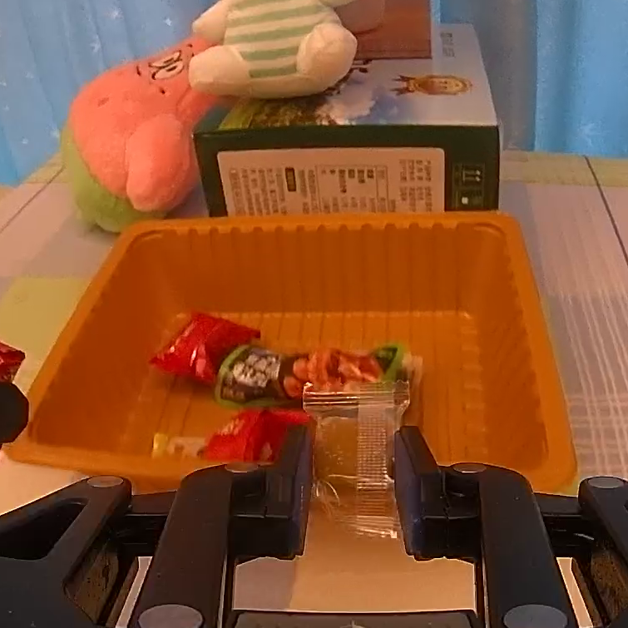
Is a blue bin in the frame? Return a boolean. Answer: False
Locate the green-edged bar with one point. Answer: (309, 370)
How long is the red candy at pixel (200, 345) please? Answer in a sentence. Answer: The physical length of the red candy at pixel (200, 345) comes to roughly 50 millimetres.
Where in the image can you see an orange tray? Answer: (321, 249)
